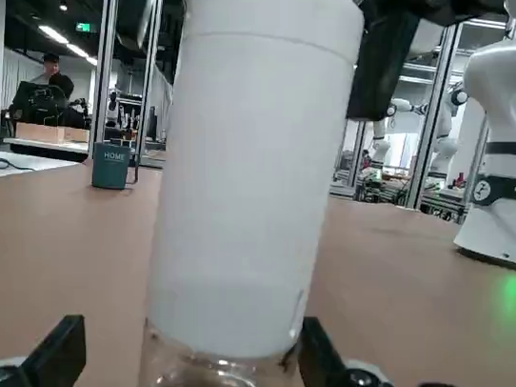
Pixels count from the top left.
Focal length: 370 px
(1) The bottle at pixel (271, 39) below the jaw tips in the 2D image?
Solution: No.
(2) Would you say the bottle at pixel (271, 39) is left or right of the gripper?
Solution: My answer: right.
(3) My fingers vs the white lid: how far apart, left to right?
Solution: Looks like 26 millimetres right.
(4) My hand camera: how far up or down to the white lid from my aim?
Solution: Offset is 112 millimetres up.
